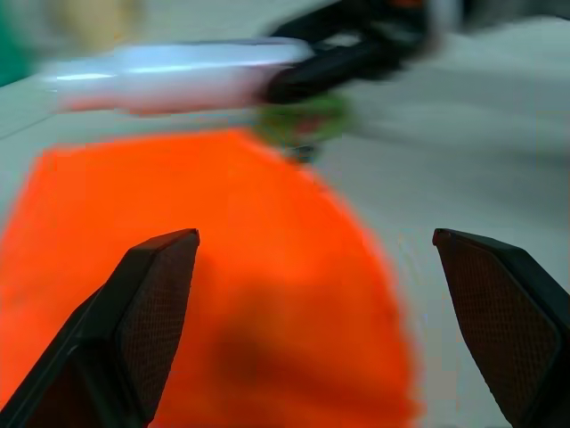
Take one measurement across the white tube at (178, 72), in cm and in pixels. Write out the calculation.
Physical size ~ 3.4 cm
Opposite edges: (177, 45), (181, 112)
Size in the image = sqrt((181 - 177)**2 + (112 - 45)**2) = 67 px
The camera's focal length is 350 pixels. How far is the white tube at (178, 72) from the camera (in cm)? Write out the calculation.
Depth = focal length * physical size / size in the image = 350 * 3.4 / 67 = 17.8 cm
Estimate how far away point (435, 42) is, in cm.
18.9
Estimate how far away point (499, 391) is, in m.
0.071
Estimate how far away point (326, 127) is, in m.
0.263
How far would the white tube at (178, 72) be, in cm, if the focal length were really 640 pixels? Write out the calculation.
Depth = focal length * physical size / size in the image = 640 * 3.4 / 67 = 32.5 cm
